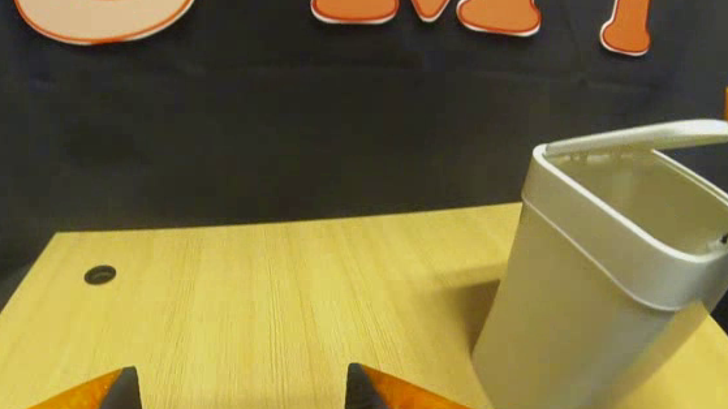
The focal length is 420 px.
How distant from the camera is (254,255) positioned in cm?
56.2

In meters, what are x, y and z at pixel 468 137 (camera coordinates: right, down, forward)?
(0.163, -0.111, 0.616)

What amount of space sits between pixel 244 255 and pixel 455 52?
1.405 feet

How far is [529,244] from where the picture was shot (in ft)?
1.09

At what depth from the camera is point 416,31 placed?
1.588 ft

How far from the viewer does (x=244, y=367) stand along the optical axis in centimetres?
38.9

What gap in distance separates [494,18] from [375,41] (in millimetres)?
175

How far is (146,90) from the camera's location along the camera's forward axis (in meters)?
0.44

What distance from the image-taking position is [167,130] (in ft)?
1.57

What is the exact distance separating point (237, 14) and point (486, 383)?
1.733 feet

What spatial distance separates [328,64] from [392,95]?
100 millimetres

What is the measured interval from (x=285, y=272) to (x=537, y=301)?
332mm

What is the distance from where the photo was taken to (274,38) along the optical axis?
44.4cm

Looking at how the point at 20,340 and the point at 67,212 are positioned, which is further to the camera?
the point at 67,212

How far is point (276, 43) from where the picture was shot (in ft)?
1.47

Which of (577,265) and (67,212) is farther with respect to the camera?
(67,212)

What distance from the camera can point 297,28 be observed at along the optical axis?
44.3 cm

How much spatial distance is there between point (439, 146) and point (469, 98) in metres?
0.09

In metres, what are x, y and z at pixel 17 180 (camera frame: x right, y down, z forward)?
(-0.478, -0.037, 0.434)

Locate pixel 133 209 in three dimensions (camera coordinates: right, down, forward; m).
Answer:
(-0.334, 0.009, 0.540)
